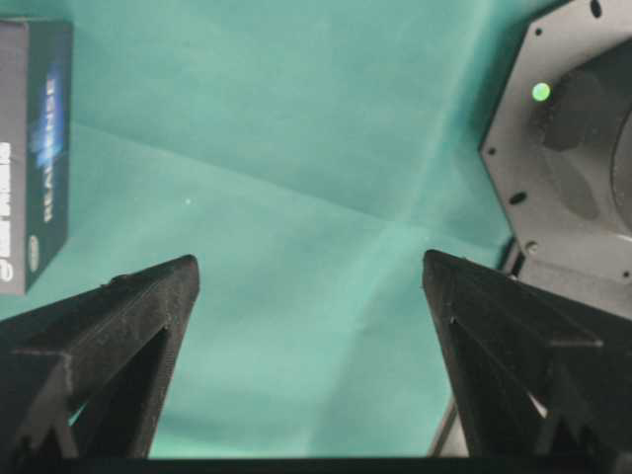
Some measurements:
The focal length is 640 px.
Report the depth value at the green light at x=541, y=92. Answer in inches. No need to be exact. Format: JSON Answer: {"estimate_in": 16}
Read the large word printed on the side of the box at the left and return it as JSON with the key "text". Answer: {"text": "REALSENSE"}
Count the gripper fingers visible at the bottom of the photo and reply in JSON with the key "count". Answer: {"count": 2}
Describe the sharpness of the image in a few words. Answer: Slightly soft and blurry
